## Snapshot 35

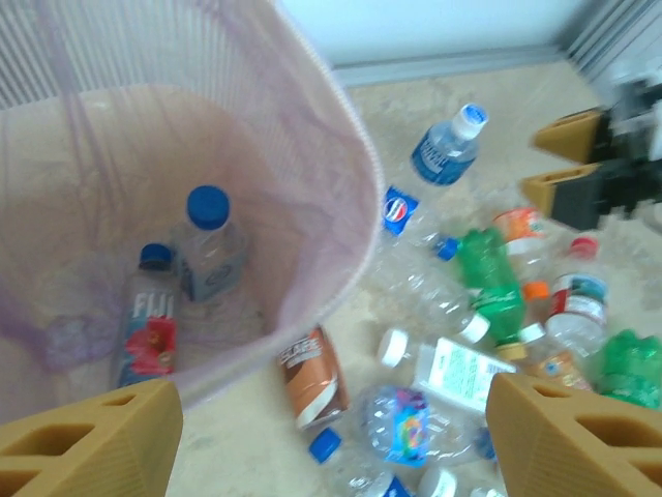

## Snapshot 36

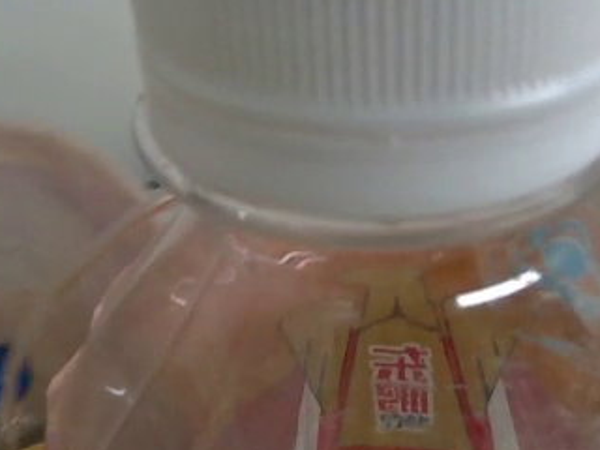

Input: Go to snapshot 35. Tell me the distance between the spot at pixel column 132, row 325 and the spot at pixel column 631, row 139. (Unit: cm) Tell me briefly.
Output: About 46.6 centimetres apart.
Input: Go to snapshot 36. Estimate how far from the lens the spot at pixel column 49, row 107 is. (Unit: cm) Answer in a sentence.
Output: I'd estimate 64.5 centimetres.
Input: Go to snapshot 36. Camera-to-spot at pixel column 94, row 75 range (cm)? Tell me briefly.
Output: Approximately 64.1 centimetres.
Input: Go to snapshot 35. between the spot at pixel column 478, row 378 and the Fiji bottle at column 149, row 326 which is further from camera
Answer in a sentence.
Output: It would be the spot at pixel column 478, row 378.
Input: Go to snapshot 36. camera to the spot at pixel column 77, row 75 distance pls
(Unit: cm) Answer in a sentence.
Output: I'd say 63.3 centimetres.
